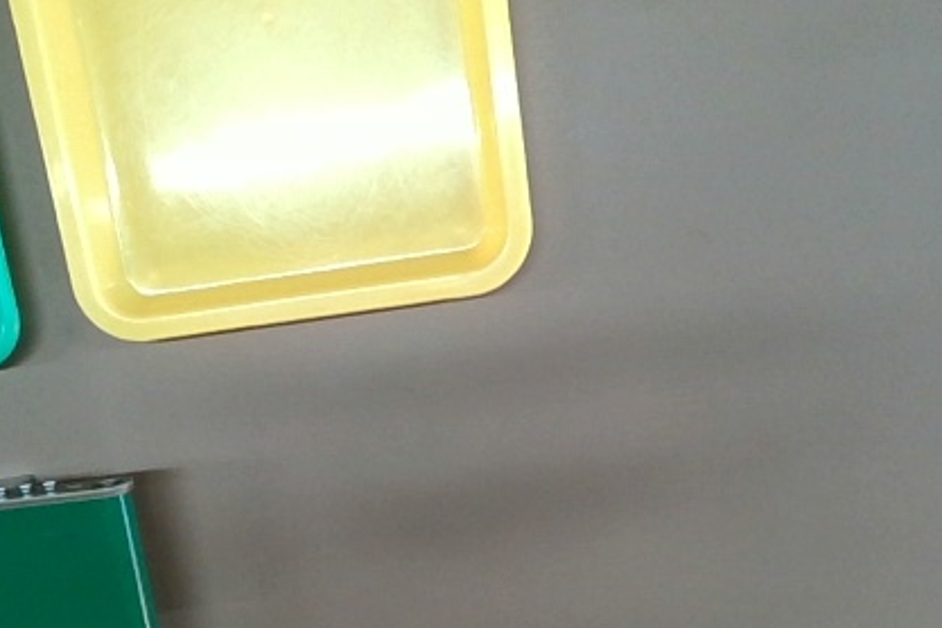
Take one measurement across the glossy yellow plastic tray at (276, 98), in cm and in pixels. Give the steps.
Real size ≈ 26.3 cm
Opposite edges: (38, 115), (511, 60)
Apparent size = √((511 − 38)² + (115 − 60)²) = 476 px
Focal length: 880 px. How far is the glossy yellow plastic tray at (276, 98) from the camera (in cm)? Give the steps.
Distance from the camera = focal length × real size ÷ apparent size = 880 × 26.3 ÷ 476 = 48.6 cm
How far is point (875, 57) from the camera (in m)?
0.489
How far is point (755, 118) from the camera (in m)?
0.498
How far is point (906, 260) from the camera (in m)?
0.514
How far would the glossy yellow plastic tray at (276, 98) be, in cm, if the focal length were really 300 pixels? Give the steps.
Distance from the camera = focal length × real size ÷ apparent size = 300 × 26.3 ÷ 476 = 16.6 cm
